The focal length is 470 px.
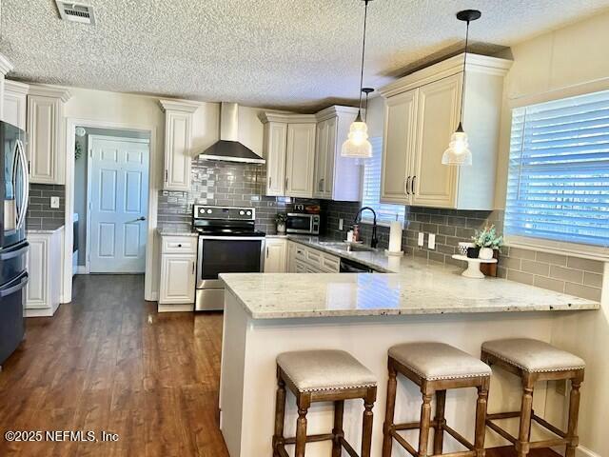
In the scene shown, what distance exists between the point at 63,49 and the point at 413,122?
8.80 feet

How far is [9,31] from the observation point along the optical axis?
3.20 meters

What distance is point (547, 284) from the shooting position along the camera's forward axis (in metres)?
2.68

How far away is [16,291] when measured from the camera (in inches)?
139

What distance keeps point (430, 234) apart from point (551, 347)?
1.50 m

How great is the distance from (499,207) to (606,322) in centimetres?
96

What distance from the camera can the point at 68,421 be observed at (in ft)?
8.74

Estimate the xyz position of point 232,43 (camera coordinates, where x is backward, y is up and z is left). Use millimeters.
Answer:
(-3258, 1277, 496)

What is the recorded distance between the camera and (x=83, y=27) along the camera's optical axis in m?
3.06

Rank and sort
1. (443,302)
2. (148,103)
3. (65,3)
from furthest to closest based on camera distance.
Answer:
(148,103) → (65,3) → (443,302)

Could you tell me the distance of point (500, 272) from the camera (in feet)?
9.93

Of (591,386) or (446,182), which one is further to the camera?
(446,182)

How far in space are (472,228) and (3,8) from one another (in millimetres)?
3267

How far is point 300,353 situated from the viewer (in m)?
2.08

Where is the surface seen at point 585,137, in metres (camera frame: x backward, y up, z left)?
(-2.48, 0.48, -1.48)

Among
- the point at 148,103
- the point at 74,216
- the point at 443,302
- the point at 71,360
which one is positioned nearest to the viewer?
the point at 443,302

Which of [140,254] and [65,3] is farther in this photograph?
[140,254]

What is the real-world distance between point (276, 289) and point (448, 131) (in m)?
1.63

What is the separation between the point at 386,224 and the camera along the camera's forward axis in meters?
4.54

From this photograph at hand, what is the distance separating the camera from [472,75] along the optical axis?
2982 millimetres

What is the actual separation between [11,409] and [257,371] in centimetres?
168

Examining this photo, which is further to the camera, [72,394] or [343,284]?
[72,394]

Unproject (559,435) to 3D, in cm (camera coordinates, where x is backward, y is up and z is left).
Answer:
(-231, -101, -125)
